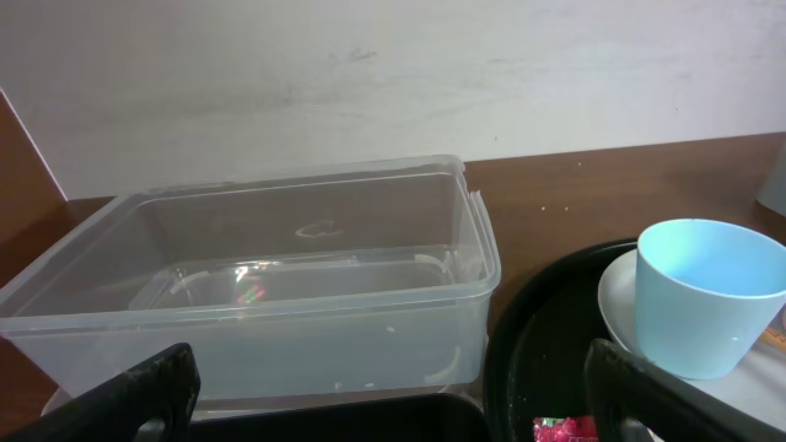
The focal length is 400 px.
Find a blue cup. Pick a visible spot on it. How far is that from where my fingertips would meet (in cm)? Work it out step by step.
Where the fingertips would meet: pixel (389, 363), depth ≈ 9.5 cm
Blue cup: pixel (710, 264), depth ≈ 26.5 cm
Forward = object depth − fingertip depth = 26.5 − 9.5 = 17.0 cm
Right of the fingertips ≈ 21.4 cm
Down from the fingertips ≈ -0.5 cm
Straight-line distance = √(forward² + right² + down²) = √(17.0² + 21.4² + (-0.5)²) = 27.3 cm
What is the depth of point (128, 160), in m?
0.61
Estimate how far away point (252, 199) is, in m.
0.39
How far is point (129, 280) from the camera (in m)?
0.37
